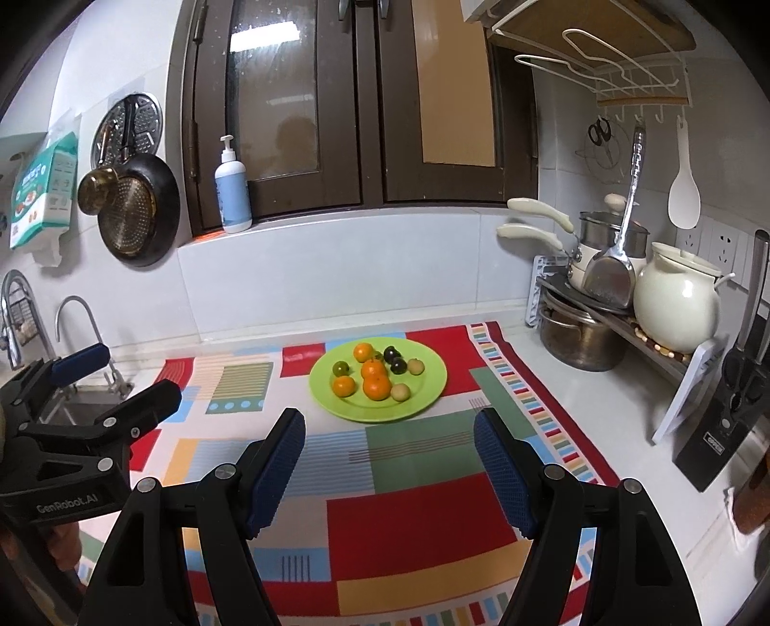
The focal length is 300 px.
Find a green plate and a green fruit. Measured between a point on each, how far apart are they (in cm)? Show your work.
Green plate: at (426, 387), depth ≈ 43.1 cm
Green fruit: at (340, 368), depth ≈ 46.6 cm
Gap across the image ≈ 13.4 cm
Depth gap = 46.6 - 43.1 = 3.5 cm
Total distance = sqrt(gap across the image^2 + depth gap^2) = sqrt(13.4^2 + 3.5^2) = 13.8 cm
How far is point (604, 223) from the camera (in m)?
0.373
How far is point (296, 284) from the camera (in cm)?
51.5
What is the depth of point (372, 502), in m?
0.281
